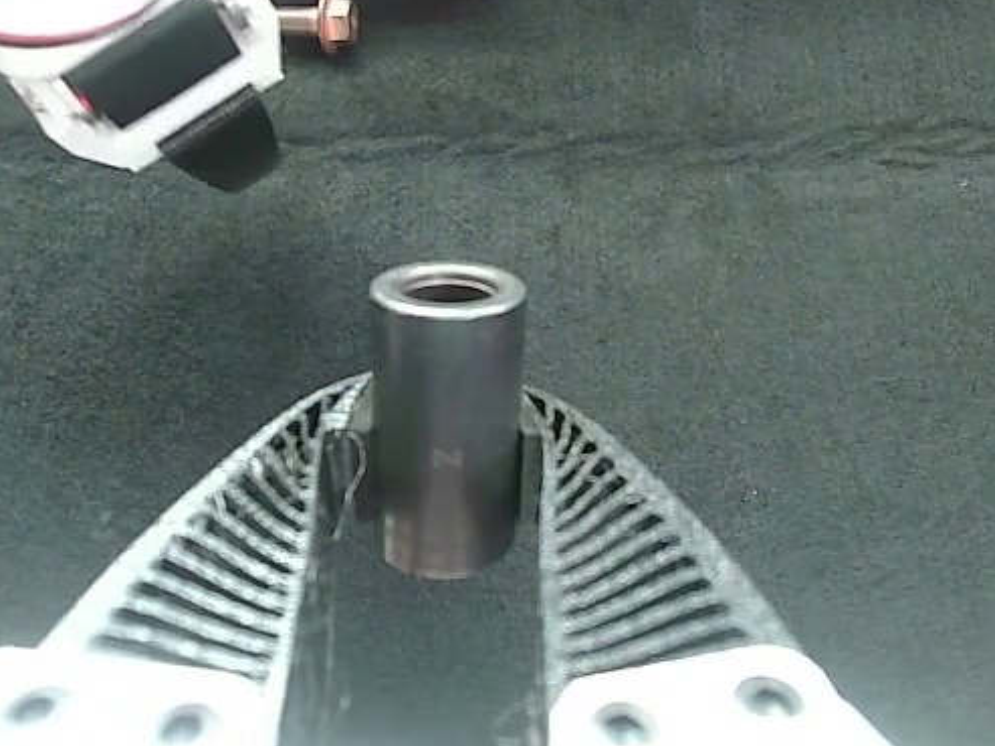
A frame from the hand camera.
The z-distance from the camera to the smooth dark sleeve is 0.114 metres.
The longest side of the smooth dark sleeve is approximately 0.042 metres.
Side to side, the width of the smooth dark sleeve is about 0.019 metres.
